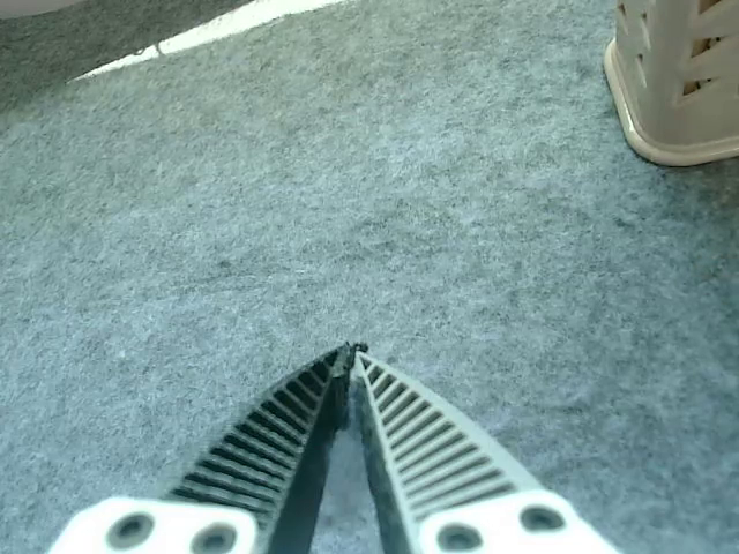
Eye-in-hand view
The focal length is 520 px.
Can you tell how far point x=129, y=532 is from the camera?
=> Around 69 mm.
Tell me the distance between point x=689, y=166 and the cream slotted basket near x=681, y=81.
=> Around 37 mm.
please estimate depth for the cream slotted basket near x=681, y=81
=> Around 157 mm.
Roughly how far is point x=129, y=532 from point x=462, y=387 in the actual scene?
=> Around 123 mm.
I'd like the distance from the camera to point x=689, y=166.
=> Around 183 mm.
please estimate depth for point x=462, y=387
=> Around 175 mm.
